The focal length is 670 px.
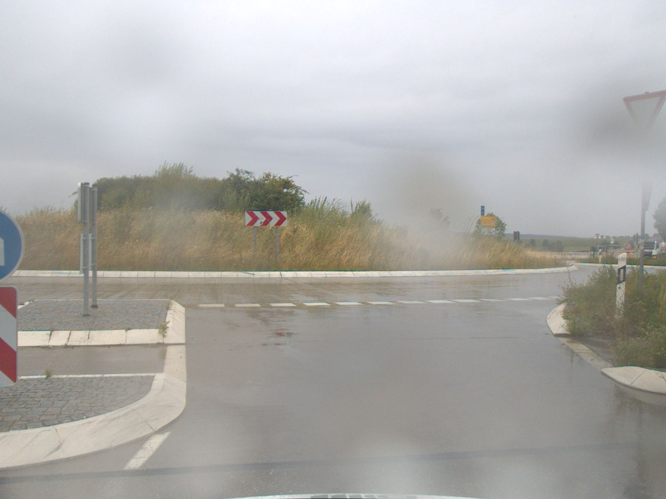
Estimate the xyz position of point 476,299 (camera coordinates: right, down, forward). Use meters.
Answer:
(3.40, 1.13, 15.98)

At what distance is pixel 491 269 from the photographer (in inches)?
1017

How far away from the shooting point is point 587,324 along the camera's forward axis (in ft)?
34.9

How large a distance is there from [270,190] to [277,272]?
18.9 meters

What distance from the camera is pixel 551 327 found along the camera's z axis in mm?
11246

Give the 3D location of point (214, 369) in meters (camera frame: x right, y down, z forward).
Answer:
(-1.37, 1.32, 7.72)

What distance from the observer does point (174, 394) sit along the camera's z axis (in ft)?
19.5

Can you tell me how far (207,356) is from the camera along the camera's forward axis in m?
8.43

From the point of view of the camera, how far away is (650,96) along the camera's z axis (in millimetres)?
11329

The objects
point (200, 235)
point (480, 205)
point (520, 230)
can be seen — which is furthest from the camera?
point (480, 205)

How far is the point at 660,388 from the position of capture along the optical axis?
6.95 meters

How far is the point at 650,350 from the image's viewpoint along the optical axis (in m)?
7.62

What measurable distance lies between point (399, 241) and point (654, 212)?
1480 inches

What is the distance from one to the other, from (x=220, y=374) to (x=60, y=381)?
2300mm

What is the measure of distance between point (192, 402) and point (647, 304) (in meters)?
8.33

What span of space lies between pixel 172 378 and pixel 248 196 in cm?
3165

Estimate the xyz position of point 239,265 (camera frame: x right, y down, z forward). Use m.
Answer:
(-3.18, 0.52, 22.75)

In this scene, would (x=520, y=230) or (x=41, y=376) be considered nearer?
(x=41, y=376)

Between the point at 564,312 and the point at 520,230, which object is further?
the point at 520,230

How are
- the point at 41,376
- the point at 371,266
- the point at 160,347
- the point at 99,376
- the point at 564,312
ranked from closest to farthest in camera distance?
the point at 41,376
the point at 99,376
the point at 160,347
the point at 564,312
the point at 371,266

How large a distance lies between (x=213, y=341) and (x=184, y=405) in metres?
3.83

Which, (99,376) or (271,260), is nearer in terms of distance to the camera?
(99,376)

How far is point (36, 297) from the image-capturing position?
531 centimetres
